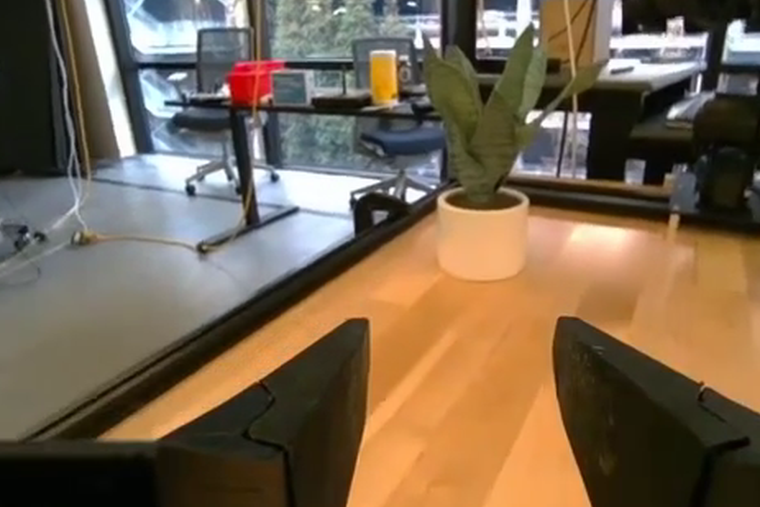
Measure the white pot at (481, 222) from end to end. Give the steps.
Actual size ≈ 9.3 cm
Edge pixels: (435, 235), (526, 235)
Size in pixels = 526 - 435 = 91 px
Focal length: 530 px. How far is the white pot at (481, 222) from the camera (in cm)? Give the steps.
Distance = focal length · actual size / size in pixels = 530 · 9.3 / 91 = 54.2 cm
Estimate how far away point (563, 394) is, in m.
0.10
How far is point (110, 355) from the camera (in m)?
2.05
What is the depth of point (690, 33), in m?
0.56
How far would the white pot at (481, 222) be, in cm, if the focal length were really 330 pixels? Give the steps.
Distance = focal length · actual size / size in pixels = 330 · 9.3 / 91 = 33.7 cm
